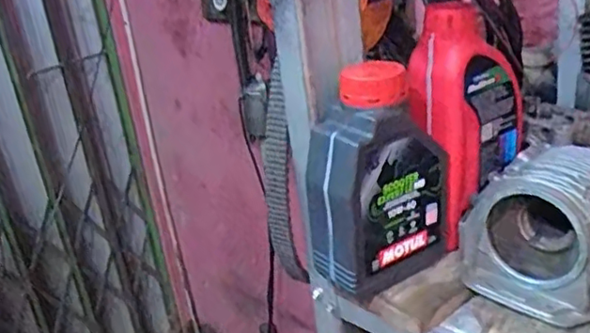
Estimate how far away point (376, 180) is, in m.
0.510
